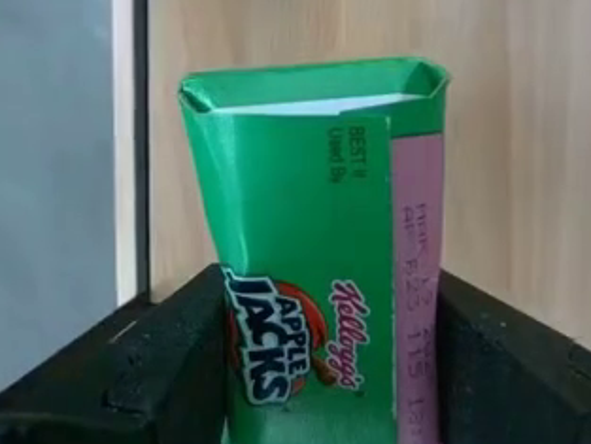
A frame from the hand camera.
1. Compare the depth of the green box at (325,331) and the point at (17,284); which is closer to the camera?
green box at (325,331)
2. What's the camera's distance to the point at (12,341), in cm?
144.5
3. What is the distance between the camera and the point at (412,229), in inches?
3.3
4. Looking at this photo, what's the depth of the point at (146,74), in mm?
272
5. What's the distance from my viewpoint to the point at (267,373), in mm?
86
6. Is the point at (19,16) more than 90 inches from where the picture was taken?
No.
